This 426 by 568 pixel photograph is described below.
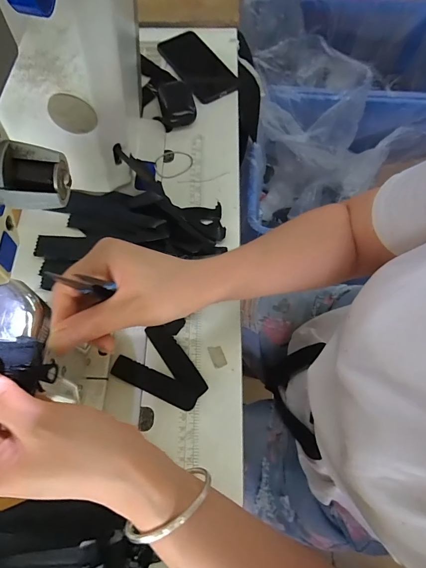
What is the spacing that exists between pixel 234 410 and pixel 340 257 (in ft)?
0.672

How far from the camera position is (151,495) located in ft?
0.643

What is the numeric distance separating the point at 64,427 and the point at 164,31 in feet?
2.288

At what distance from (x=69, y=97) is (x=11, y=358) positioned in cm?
25.4

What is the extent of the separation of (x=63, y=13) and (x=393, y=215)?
1.014ft

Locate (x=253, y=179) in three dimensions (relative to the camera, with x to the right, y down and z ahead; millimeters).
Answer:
(87, -226, 717)

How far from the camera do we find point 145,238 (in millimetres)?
424

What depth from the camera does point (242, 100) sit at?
57.2 cm

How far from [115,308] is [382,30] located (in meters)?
1.268

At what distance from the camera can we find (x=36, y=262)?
412 millimetres

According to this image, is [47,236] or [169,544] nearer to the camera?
[169,544]

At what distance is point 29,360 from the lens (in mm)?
209

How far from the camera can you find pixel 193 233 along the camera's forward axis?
42.9cm

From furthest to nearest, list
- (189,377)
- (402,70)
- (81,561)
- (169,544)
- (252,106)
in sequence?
(402,70) → (252,106) → (189,377) → (81,561) → (169,544)

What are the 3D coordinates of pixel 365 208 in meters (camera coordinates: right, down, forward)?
(0.162, -0.080, 0.354)

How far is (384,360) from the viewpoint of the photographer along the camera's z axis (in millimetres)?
259

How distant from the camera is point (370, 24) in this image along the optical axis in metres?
1.001

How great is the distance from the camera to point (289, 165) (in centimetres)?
98.2

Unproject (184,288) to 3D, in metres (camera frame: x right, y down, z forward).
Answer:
(-0.021, 0.003, 0.244)

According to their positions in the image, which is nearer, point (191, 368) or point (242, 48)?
point (191, 368)

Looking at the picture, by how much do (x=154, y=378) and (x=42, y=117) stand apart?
30.6 cm

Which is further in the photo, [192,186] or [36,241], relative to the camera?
[192,186]

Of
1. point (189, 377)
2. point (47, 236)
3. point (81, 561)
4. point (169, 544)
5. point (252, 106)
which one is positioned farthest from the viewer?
point (252, 106)
